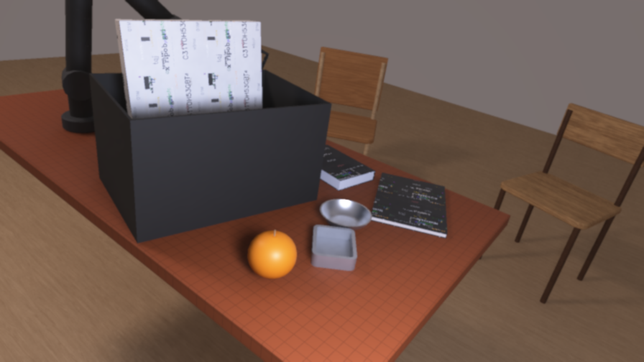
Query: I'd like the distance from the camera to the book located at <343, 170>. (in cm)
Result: I'd estimate 105.9 centimetres.
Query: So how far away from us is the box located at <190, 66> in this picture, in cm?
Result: It's roughly 82.2 centimetres from the lens.
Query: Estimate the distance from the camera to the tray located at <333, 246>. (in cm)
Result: Estimated at 81.2 centimetres.
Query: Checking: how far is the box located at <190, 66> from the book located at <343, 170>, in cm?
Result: Close to 42.7 centimetres.
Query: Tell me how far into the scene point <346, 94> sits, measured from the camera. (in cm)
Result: About 279.6 centimetres.
